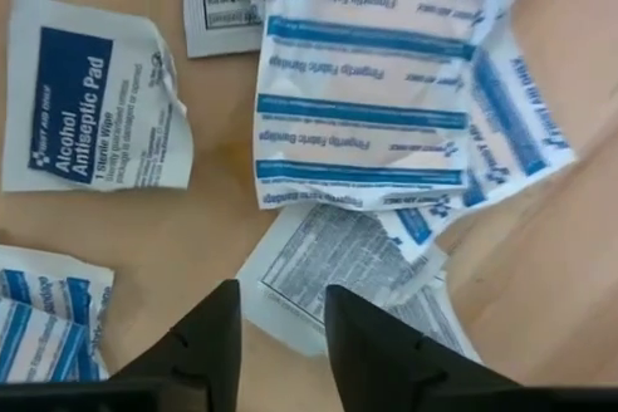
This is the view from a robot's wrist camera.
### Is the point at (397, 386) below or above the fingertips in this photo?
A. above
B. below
B.

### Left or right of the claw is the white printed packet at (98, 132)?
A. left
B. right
A.

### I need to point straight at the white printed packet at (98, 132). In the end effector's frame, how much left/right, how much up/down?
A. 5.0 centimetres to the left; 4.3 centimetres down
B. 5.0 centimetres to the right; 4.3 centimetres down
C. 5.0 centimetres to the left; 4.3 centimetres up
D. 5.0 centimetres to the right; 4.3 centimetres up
C.

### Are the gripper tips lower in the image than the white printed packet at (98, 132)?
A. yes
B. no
A.

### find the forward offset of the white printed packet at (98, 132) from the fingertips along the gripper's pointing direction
1.2 centimetres

